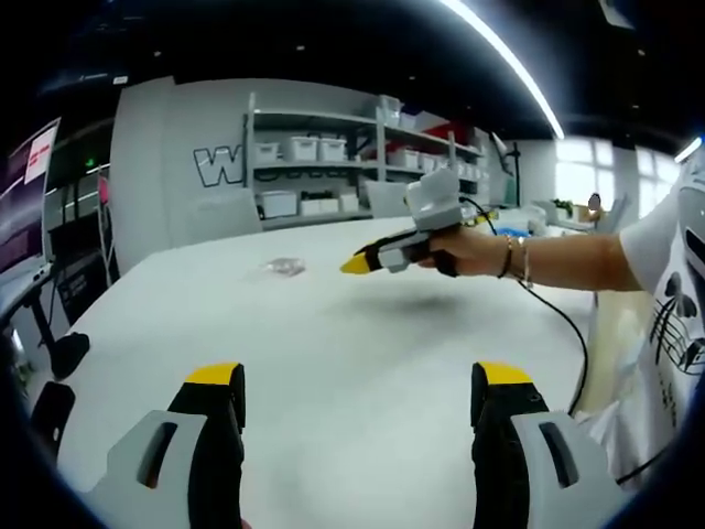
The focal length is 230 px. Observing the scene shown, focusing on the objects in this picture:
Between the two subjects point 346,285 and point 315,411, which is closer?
point 315,411

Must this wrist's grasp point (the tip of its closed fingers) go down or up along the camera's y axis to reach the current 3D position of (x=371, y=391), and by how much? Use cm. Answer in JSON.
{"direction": "down", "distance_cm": 5.5}

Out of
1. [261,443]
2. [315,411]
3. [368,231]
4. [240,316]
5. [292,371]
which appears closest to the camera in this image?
[261,443]

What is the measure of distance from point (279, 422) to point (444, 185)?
0.297m

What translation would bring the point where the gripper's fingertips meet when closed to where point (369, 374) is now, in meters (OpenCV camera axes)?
(0.014, 0.049, 0.070)

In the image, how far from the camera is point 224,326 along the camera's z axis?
266mm

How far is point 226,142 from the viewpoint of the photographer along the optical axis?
2160mm

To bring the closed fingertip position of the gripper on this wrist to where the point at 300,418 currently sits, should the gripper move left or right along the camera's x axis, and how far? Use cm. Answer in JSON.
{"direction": "left", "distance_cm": 4.0}

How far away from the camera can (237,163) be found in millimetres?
2311

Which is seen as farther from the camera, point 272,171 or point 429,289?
point 272,171

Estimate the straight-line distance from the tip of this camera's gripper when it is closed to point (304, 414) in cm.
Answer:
7.7

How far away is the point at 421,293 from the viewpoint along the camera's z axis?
0.359 m

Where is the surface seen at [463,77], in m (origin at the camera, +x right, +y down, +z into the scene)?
(1.586, -2.771, 2.373)

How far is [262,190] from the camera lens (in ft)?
8.379

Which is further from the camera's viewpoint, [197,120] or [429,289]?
[197,120]

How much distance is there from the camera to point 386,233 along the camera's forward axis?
0.912 m

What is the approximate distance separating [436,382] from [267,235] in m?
0.980

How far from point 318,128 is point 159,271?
264.6 cm

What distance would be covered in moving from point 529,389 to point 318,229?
1.042 metres

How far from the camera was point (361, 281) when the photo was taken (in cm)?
41.9

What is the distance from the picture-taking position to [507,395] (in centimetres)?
6.8

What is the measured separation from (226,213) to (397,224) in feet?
3.264

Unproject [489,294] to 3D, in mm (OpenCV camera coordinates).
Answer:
(216, 50, 334)

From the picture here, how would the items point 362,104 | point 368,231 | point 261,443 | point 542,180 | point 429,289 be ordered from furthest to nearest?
point 542,180, point 362,104, point 368,231, point 429,289, point 261,443

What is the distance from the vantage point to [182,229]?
81.53 inches

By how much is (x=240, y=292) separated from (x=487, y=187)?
16.823ft

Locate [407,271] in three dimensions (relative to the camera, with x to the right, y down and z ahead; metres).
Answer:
(0.101, 0.015, 0.463)
